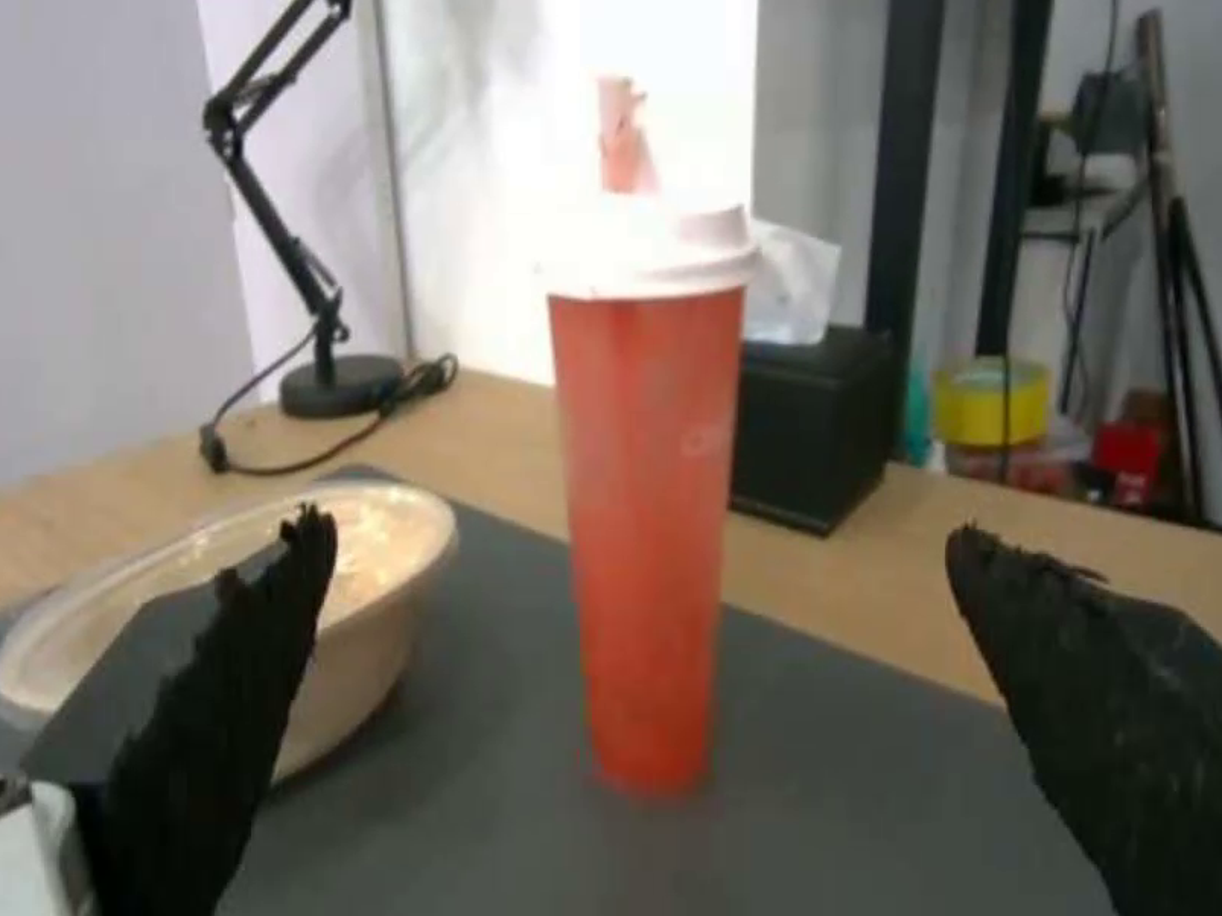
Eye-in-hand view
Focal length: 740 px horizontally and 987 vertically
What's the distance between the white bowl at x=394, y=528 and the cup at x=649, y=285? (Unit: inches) around 8.7 inches
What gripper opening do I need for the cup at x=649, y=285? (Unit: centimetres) around 6.6 centimetres
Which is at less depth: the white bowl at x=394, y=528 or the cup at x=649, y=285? the cup
